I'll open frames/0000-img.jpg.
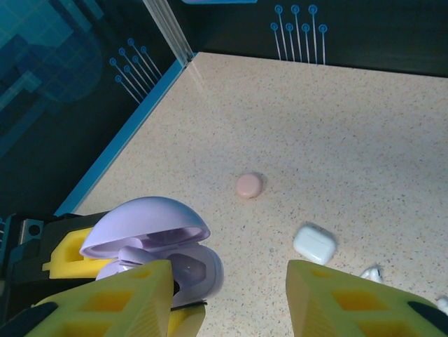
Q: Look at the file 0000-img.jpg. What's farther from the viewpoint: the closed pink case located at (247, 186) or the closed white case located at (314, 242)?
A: closed pink case
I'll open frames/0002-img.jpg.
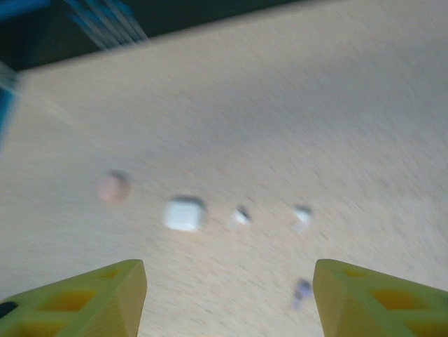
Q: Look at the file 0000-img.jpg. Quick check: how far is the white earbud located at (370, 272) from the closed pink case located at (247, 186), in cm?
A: 23.1
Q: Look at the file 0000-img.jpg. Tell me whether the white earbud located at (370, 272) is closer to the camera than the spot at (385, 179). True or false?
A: true
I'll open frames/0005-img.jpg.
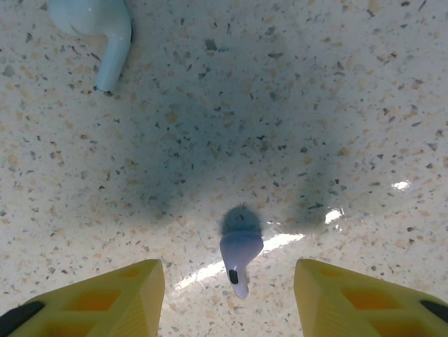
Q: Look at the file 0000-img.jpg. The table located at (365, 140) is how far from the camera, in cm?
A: 48.6
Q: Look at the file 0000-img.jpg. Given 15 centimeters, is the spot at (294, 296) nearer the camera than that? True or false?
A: true
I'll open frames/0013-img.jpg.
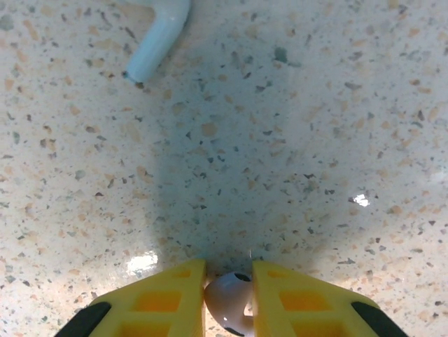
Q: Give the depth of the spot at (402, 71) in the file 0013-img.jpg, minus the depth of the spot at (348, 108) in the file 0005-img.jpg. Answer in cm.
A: -2.1
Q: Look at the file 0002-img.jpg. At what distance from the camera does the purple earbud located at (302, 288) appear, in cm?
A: 33.8
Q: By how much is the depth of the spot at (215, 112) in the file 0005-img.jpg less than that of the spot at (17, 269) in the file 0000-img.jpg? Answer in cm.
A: 3.1
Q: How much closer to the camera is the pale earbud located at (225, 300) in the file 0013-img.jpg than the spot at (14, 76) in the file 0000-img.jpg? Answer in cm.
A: 45.6
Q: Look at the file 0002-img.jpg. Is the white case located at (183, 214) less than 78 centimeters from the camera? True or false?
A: true
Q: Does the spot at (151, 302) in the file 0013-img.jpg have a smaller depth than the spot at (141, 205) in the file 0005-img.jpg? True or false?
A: true
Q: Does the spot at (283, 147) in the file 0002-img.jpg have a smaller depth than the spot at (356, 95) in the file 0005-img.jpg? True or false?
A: false
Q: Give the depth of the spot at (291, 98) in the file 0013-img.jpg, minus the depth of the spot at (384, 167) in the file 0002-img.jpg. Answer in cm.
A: -28.2
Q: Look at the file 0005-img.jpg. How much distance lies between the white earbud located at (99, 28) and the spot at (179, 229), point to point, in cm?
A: 7.5
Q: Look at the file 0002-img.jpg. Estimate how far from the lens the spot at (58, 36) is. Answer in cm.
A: 60.3
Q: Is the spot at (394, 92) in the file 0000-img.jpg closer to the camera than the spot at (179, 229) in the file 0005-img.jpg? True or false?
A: false
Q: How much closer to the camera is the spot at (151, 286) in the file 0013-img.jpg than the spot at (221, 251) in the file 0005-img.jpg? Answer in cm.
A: 3.4
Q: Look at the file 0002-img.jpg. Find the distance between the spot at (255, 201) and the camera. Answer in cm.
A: 39.6
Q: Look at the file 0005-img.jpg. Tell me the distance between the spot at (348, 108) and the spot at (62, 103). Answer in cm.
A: 10.0
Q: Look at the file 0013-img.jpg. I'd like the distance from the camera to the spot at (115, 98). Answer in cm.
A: 7.6
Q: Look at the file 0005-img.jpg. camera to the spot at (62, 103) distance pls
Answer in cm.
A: 9.7
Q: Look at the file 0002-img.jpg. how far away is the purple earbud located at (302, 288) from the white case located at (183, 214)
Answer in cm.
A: 18.7
